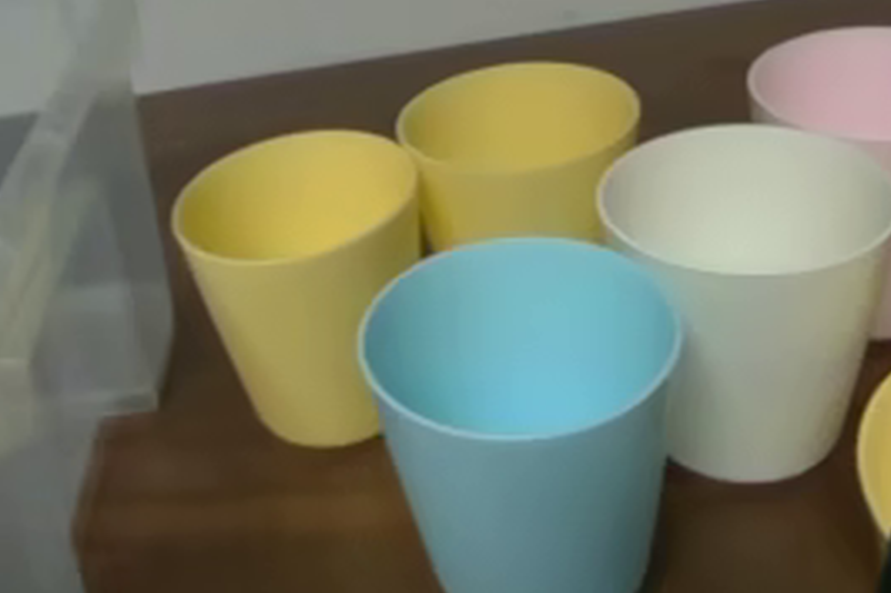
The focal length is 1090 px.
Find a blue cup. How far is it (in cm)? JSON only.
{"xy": [520, 333], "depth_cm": 29.1}
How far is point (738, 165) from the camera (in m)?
0.317
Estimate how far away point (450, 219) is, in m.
0.336
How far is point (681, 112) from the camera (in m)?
0.503
